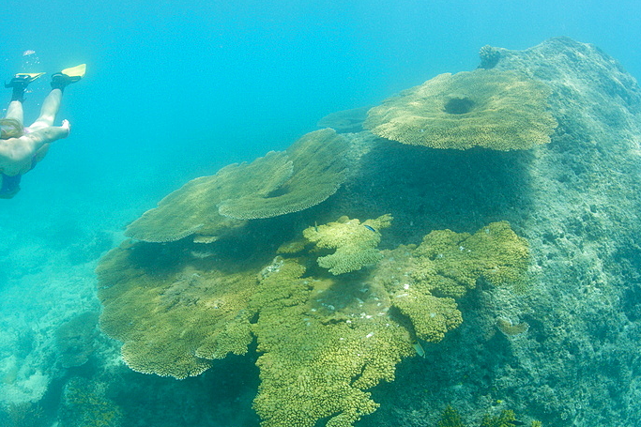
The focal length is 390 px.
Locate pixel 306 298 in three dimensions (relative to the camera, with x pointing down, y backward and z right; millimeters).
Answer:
(1028, -4601, -184)

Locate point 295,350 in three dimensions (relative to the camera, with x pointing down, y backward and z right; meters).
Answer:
(1.42, -3.93, -0.27)

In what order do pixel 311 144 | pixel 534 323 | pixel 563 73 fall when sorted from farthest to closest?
pixel 563 73
pixel 311 144
pixel 534 323

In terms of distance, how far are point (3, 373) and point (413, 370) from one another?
12.5 metres

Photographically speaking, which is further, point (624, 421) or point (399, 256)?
point (624, 421)

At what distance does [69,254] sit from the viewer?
1594 cm

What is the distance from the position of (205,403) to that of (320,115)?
33.0 m

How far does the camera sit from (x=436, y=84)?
8794 millimetres

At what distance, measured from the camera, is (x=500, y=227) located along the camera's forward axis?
208 inches

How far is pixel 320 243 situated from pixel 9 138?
16.6 ft

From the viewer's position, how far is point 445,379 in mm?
4449

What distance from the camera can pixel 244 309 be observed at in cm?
477

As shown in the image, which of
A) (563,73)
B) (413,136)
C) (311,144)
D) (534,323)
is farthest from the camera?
(563,73)

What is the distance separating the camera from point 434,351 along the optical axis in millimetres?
4503

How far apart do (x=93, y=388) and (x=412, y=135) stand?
272 inches

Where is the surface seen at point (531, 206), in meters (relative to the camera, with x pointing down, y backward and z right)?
(-0.06, -5.97, 2.93)

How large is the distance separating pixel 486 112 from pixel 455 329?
12.0 feet

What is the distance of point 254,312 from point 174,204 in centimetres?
416

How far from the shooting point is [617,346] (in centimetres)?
581

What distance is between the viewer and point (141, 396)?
234 inches

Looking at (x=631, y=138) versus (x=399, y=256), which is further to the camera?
(x=631, y=138)

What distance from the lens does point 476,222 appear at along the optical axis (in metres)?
5.72
